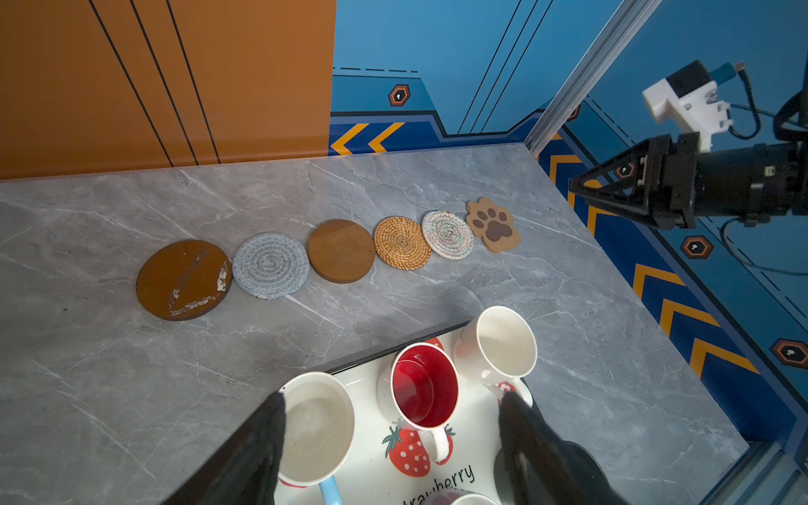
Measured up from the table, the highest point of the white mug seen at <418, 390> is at nine centimetres.
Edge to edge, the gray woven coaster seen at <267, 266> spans eleven centimetres.
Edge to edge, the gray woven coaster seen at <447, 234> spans eleven centimetres.
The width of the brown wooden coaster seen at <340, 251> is eleven centimetres.
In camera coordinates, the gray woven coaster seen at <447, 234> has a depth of fifty-four centimetres.
